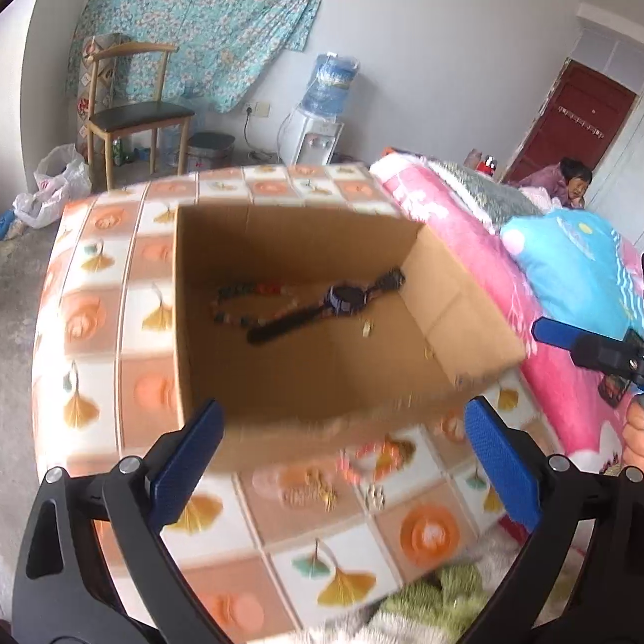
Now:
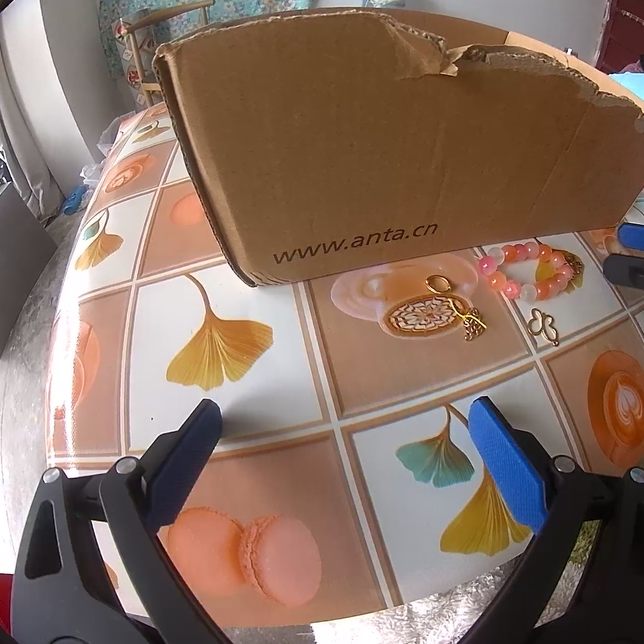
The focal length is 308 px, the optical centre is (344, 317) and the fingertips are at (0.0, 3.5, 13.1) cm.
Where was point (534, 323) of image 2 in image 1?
[369, 494]
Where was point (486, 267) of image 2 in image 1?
[343, 466]
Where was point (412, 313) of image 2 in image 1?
[297, 494]
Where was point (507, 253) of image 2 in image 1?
[359, 452]
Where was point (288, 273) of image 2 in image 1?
[228, 465]
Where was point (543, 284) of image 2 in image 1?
[379, 473]
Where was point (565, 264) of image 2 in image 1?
[399, 452]
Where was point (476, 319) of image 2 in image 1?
[333, 495]
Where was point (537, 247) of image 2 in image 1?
[381, 444]
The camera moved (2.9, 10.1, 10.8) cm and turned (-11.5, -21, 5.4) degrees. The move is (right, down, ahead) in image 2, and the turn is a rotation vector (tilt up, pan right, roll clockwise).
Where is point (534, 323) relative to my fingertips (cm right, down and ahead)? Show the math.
Same point in image 1: (369, 494)
Lens distortion: too large to triangulate
Estimated depth: about 13.5 cm
Right of the camera: about 9.6 cm
Down from the camera: about 0.3 cm
Offset = (right, down, depth) - fingertips = (9.6, 0.3, 13.5) - (0.0, 3.5, 13.1) = (9.6, -3.2, 0.4) cm
Would the fingertips close on that exact spot? no
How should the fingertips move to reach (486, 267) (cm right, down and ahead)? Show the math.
Same point in image 1: (343, 466)
Lens distortion: too large to triangulate
Estimated depth: about 14.5 cm
Right of the camera: about 7.3 cm
Down from the camera: about -2.5 cm
Offset = (right, down, depth) - fingertips = (7.3, -2.5, 14.5) - (0.0, 3.5, 13.1) = (7.3, -6.0, 1.4) cm
Would the fingertips close on that exact spot? no
